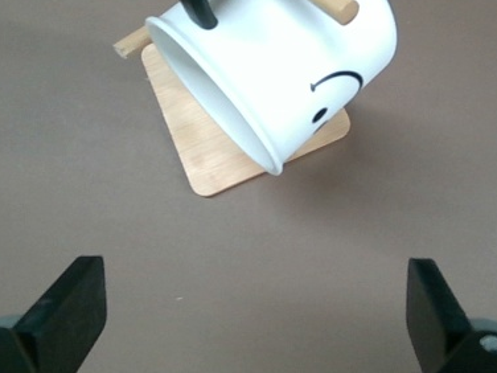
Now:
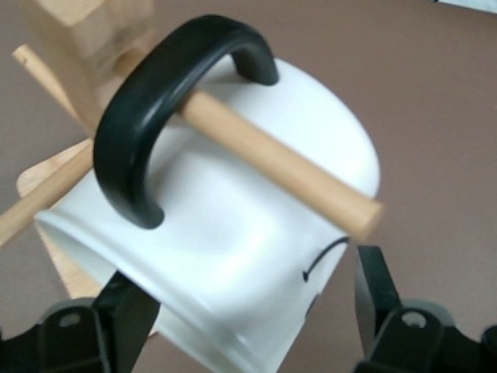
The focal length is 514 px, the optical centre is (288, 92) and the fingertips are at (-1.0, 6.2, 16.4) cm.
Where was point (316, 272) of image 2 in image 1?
[322, 88]
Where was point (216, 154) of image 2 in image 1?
out of view
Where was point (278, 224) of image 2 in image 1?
[299, 38]
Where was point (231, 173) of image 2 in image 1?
out of view
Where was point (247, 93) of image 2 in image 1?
out of view
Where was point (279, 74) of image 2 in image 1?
out of view
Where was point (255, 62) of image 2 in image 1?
out of view
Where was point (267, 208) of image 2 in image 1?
[294, 24]
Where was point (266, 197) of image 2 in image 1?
[295, 17]
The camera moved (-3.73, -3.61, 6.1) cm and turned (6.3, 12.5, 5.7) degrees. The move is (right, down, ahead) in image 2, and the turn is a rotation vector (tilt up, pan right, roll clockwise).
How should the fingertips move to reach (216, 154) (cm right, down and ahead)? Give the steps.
In image 1: out of view, so can't triangulate
Estimated depth ≈ 14.7 cm
Right of the camera = (x - centre x) * depth / focal length = (216 - 288) * 14.7 / 514 = -2.1 cm
Down from the camera = (y - centre y) * depth / focal length = (154 - 92) * 14.7 / 514 = 1.8 cm
From the fingertips = (right, down, depth) - fingertips = (-2.1, 1.8, 14.7) - (-1.0, 6.2, 16.4) = (-1.1, -4.4, -1.7) cm
Between the fingers? no
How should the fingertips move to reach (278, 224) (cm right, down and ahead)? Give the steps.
In image 1: (299, 38)
Lens distortion: small
Without the rotation = (299, 38) rotated by (-6.3, -12.5, -5.7) degrees = (183, 99)
Disparity in y = 99 - 224 = -125 px
Pixels from centre = 99 - 92 = 7 px
Depth = (focal length * move down - pixels from centre * move ahead) / disparity = (514 * (-3.61) - 7 * 6.1) / (-125) = (-1855.54 - 42.7) / (-125) = -1898.24 / (-125) = 15.2 cm
Right of the camera = (x - centre x) * depth / focal length = (278 - 288) * 15.2 / 514 = -0.3 cm
Down from the camera = (y - centre y) * depth / focal length = (224 - 92) * 15.2 / 514 = 3.9 cm
From the fingertips = (right, down, depth) - fingertips = (-0.3, 3.9, 15.2) - (-1.0, 6.2, 16.4) = (0.7, -2.3, -1.2) cm
Between the fingers? no
